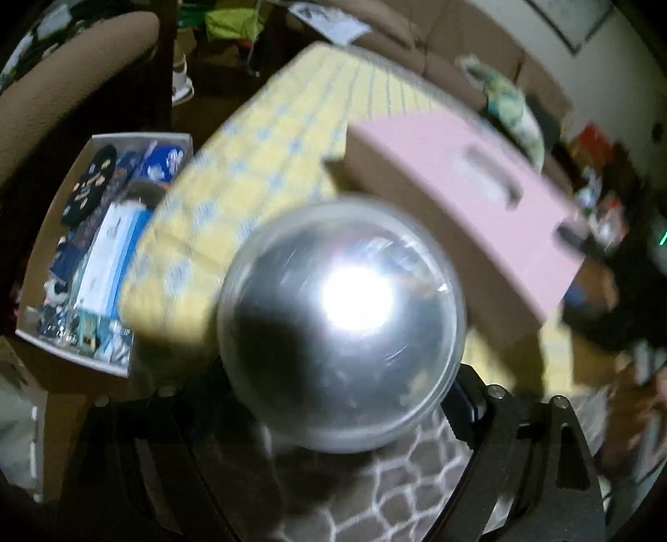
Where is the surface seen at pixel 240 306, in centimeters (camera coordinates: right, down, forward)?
(-2.9, 1.2, 7.9)

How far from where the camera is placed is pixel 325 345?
0.07m

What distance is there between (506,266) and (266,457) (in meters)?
0.16

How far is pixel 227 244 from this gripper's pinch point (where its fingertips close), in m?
0.08

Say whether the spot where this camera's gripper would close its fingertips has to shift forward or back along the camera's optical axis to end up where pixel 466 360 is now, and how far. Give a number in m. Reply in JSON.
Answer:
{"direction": "forward", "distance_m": 0.036}

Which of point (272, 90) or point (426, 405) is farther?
point (272, 90)

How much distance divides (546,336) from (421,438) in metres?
0.23

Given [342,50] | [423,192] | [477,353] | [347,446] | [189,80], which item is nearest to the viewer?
[347,446]

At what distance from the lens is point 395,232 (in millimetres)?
83

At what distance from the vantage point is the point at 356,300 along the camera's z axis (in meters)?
0.08

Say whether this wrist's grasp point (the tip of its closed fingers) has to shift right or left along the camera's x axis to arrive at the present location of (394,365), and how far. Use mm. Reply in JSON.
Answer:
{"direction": "right", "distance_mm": 20}

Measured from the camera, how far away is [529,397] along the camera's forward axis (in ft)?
0.58

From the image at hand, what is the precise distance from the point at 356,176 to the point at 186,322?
155 millimetres

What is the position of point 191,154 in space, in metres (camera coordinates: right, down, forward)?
(-0.263, -0.216, 0.400)

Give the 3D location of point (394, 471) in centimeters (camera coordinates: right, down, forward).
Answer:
(3.8, 12.2, 11.7)

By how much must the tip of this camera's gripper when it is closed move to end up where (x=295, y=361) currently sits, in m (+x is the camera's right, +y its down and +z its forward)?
(-0.011, -0.007, -0.056)

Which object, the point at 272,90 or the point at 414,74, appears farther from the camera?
the point at 414,74

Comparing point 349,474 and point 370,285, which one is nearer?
point 370,285

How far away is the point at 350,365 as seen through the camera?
7.4 centimetres

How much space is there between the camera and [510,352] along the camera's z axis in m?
0.19

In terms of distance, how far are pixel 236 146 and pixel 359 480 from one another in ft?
0.79

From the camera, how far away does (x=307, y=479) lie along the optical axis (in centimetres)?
10.1

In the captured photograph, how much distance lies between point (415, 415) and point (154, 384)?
0.11 meters

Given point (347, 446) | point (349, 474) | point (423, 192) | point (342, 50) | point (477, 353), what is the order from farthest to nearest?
point (342, 50), point (477, 353), point (423, 192), point (349, 474), point (347, 446)

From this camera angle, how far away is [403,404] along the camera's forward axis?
0.235 feet

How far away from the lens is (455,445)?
0.14 meters

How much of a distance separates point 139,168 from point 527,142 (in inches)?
54.34
